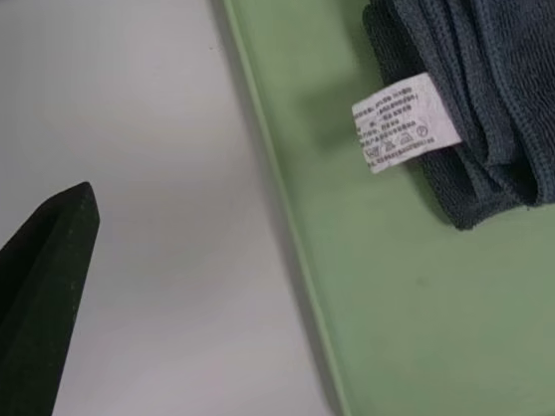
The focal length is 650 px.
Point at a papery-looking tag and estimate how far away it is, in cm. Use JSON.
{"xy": [405, 122], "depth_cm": 21.3}
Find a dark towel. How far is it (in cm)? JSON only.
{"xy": [547, 50], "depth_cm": 20.4}
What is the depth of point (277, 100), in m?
0.25
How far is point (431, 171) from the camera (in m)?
0.23
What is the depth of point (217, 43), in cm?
25.2
